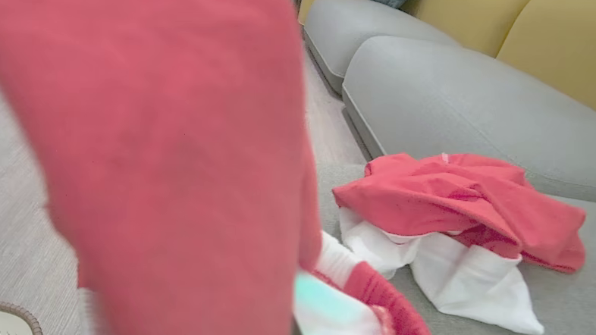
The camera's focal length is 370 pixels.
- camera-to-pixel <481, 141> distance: 86.2 centimetres.
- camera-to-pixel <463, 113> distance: 96.2 centimetres.
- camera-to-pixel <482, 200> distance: 33.3 centimetres.
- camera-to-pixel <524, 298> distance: 33.8 centimetres.
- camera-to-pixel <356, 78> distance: 161.6 centimetres.
